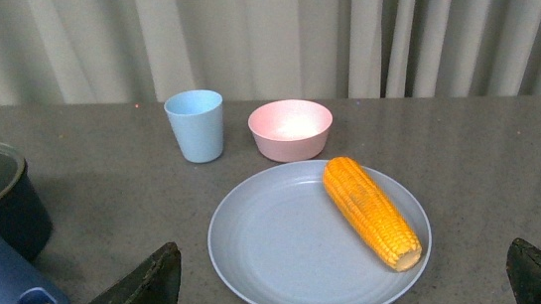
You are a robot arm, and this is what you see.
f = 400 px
From the camera's view, to reach the blue cup, which way must the plate at (284, 249) travel horizontally?
left
Toward which side of the frame must the pink bowl at (291, 128) be moved to get to the blue cup? Say left or right.
left
Across the image, toward the blue cup, which way does the corn need to go? Left or right?
left
The pink bowl at (291, 128) remains still. In the picture, must the corn travel down or up to get to it?
up
In terms of width, is the corn smaller than 10 cm? Answer yes or no.
yes
